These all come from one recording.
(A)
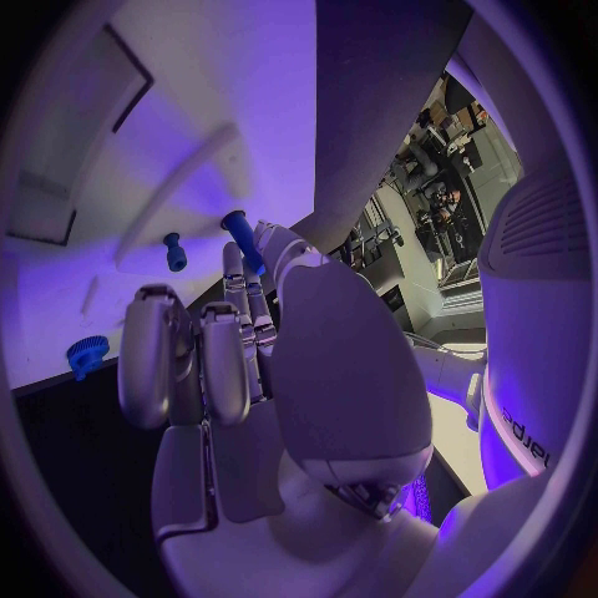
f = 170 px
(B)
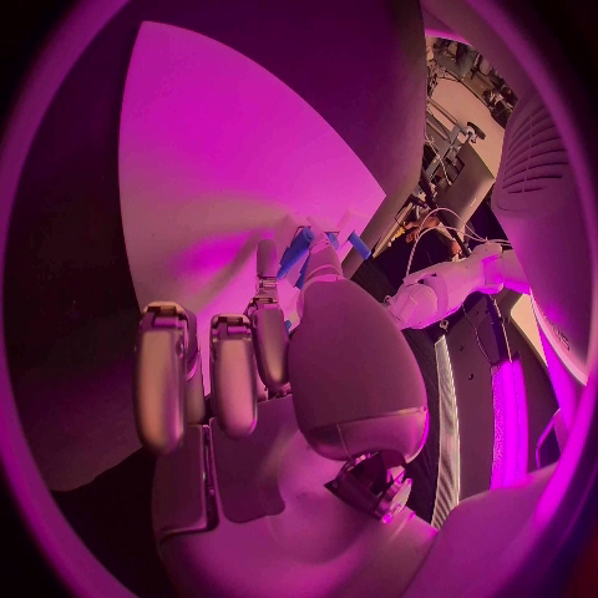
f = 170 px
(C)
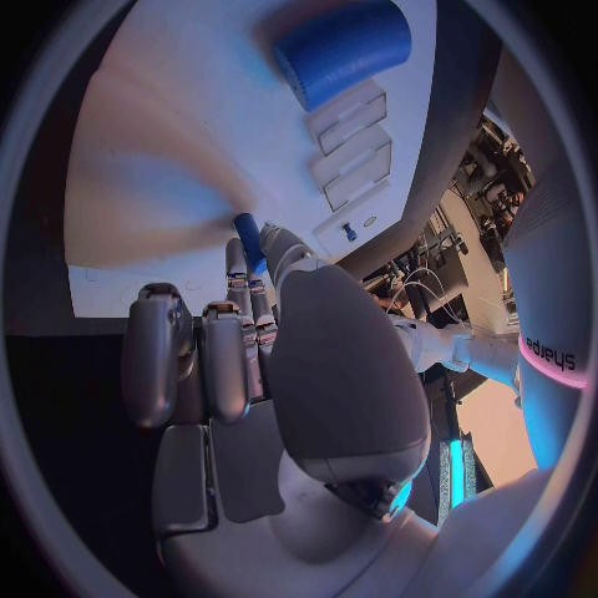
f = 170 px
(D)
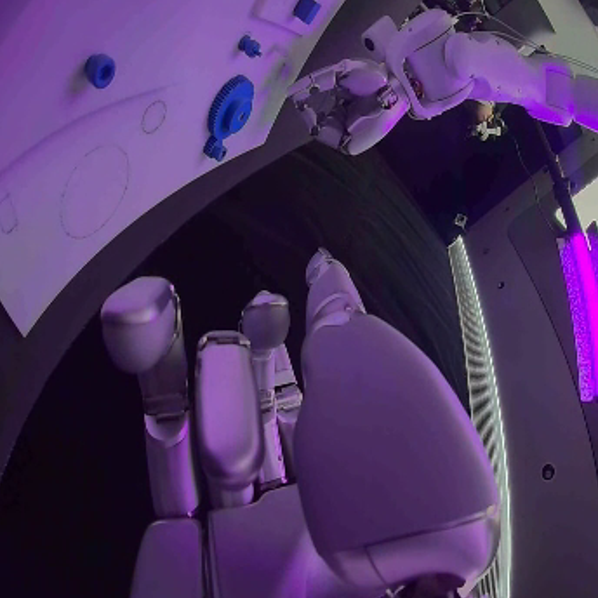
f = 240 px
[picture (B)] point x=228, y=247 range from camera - 10.7 centimeters
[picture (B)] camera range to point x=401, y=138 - 17.8 centimeters
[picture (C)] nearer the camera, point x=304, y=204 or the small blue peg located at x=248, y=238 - the small blue peg located at x=248, y=238
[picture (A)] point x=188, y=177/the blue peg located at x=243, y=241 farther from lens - the blue peg located at x=243, y=241
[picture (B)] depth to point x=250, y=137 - 6.7 centimeters
